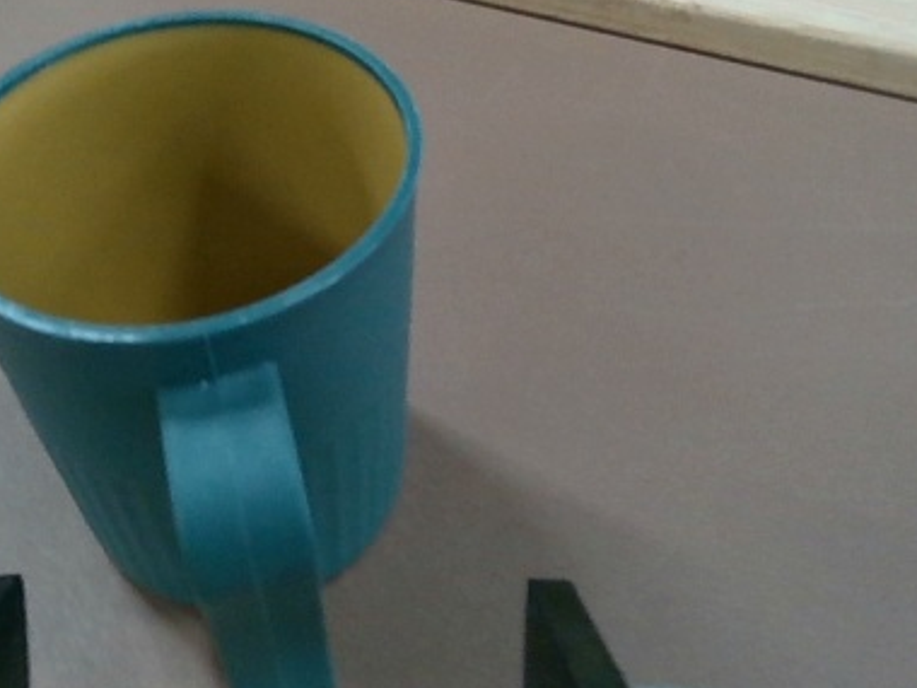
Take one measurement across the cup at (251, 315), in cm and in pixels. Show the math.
Real span ≈ 11.7 cm
Edge pixels: (91, 33), (375, 532)
Span in the image = √((375 - 91)² + (532 - 33)²) = 574 px
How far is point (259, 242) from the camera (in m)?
0.222
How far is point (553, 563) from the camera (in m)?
0.202
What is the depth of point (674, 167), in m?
0.292
